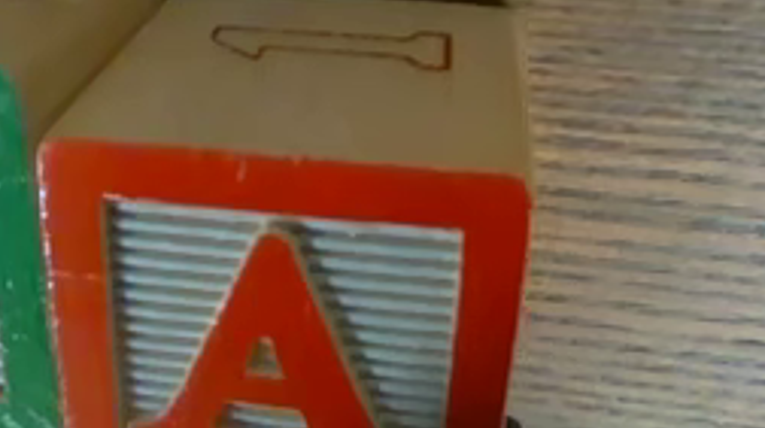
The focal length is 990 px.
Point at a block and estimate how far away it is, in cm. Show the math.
Pixel: (286, 195)
Endpoints: (46, 244), (521, 280)
Apparent size = √((521 - 46)² + (280 - 244)²) = 476 px
Actual size ≈ 2.9 cm
Distance = focal length × actual size / apparent size = 990 × 2.9 / 476 = 6.0 cm
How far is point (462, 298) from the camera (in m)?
0.059
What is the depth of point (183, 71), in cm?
6.8
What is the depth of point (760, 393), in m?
0.096
